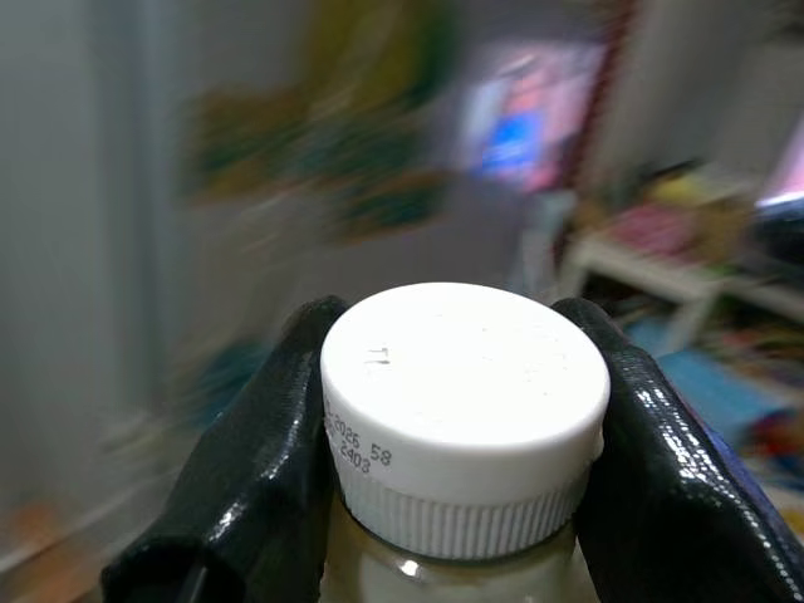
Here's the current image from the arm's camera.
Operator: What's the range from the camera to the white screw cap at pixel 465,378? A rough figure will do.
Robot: 6 cm
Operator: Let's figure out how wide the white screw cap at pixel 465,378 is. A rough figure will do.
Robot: 3 cm
